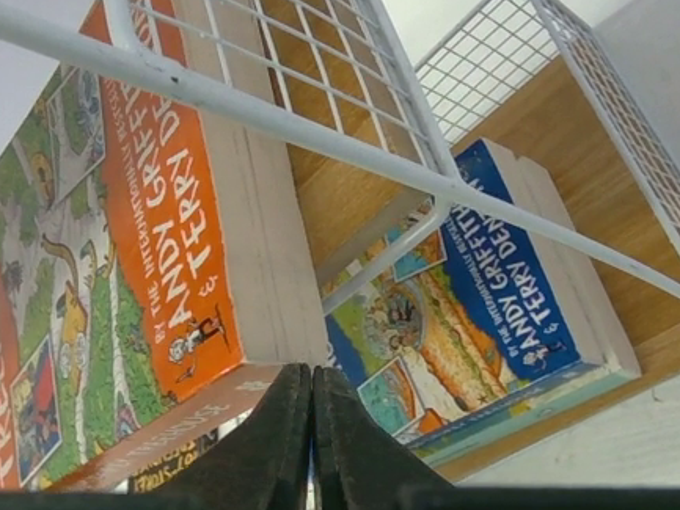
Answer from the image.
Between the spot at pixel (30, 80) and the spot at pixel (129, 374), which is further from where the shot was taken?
The farther one is the spot at pixel (30, 80).

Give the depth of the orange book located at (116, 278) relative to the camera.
About 18.3 cm.

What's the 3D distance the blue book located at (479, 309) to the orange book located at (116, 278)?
I get 22.1 cm.

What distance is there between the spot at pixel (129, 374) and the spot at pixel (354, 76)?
9.2 cm or so.

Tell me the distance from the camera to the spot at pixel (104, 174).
Estimated at 19.5 cm.

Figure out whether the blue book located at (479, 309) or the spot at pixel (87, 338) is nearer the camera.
The spot at pixel (87, 338), it seems.

